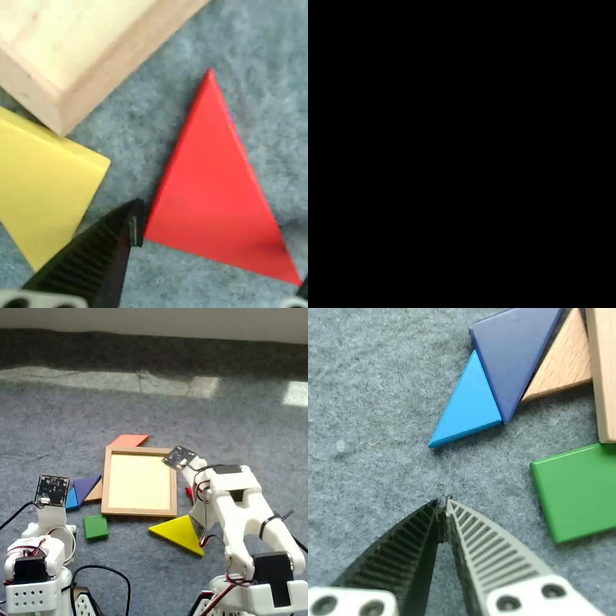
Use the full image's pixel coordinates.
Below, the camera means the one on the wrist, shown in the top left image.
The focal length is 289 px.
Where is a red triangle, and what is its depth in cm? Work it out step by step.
Position in the image: (215, 193)
Endpoints: (148, 221), (255, 176)
Span in pixels = sqrt((255 - 148)**2 + (221 - 176)**2) = 116 px
Actual span ~ 4.3 cm
Distance = focal length * actual span / span in pixels = 289 * 4.3 / 116 = 10.7 cm
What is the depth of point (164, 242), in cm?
11.3
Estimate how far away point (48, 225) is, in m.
0.112
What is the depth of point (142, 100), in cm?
9.9
